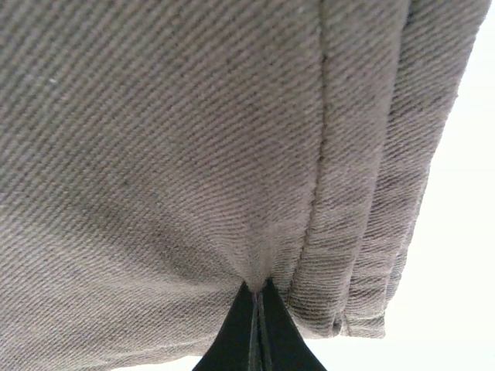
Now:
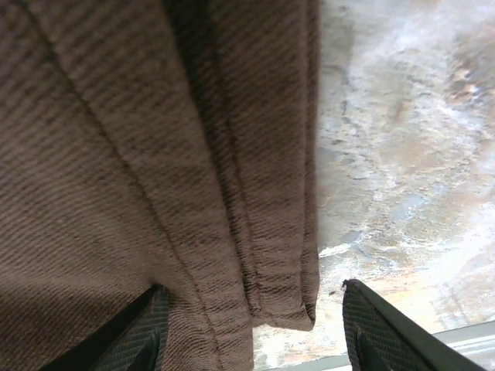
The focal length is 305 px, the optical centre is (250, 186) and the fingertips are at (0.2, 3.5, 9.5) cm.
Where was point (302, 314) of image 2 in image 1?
[380, 321]
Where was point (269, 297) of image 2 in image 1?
[357, 300]
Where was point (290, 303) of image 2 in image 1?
[376, 306]
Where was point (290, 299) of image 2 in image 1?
[377, 302]
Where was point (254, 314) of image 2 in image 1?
[334, 323]
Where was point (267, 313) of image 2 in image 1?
[346, 320]
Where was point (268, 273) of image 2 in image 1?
[361, 276]
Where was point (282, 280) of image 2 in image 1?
[373, 283]
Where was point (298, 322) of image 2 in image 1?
[375, 329]
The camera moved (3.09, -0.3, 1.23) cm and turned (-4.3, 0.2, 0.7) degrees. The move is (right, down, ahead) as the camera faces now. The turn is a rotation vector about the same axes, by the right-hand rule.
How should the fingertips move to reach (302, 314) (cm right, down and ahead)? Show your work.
Match in image 1: (380, 321)
Lens distortion: small
Corrected for the turn = (380, 321) rotated by (4.3, -0.2, -0.7) degrees = (376, 293)
Shift in x = 376 - 302 = 74 px
Pixels from centre = 376 - 250 = 126 px
Depth = (focal length * move right - pixels from centre * move ahead) / shift = (305 * 3.09 - 126 * 1.23) / 74 = (942.45 - 154.98) / 74 = 787.47 / 74 = 10.6 cm
Right of the camera = (x - centre x) * depth / focal length = (302 - 250) * 10.6 / 305 = 1.8 cm
Down from the camera = (y - centre y) * depth / focal length = (314 - 186) * 10.6 / 305 = 4.4 cm
Offset = (right, down, depth) - fingertips = (1.8, 4.4, 10.6) - (0.2, 3.5, 9.5) = (1.6, 0.9, 1.1) cm
Is that point where the fingertips would close? maybe
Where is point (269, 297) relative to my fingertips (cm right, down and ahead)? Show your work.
Match in image 1: (357, 300)
Lens distortion: small
Corrected for the turn = (357, 300) rotated by (4.3, -0.2, -0.7) degrees = (354, 273)
Shift in x = 354 - 269 = 85 px
Pixels from centre = 354 - 250 = 104 px
Depth = (focal length * move right - pixels from centre * move ahead) / shift = (305 * 3.09 - 104 * 1.23) / 85 = (942.45 - 127.92) / 85 = 814.53 / 85 = 9.6 cm
Right of the camera = (x - centre x) * depth / focal length = (269 - 250) * 9.6 / 305 = 0.6 cm
Down from the camera = (y - centre y) * depth / focal length = (297 - 186) * 9.6 / 305 = 3.5 cm
Offset = (right, down, depth) - fingertips = (0.6, 3.5, 9.6) - (0.2, 3.5, 9.5) = (0.4, 0.0, 0.1) cm
Is that point where the fingertips would close? yes
